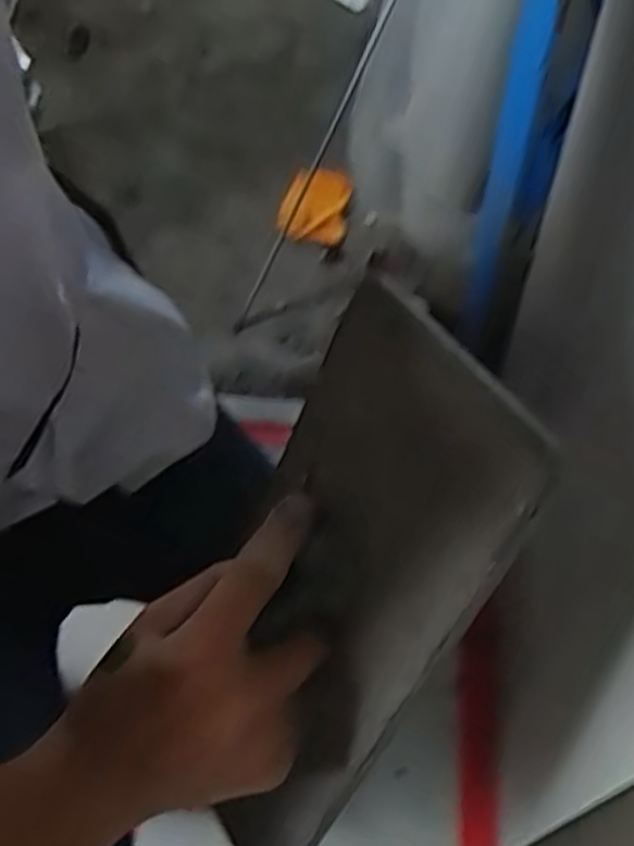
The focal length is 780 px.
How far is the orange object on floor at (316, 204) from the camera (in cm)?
137.6
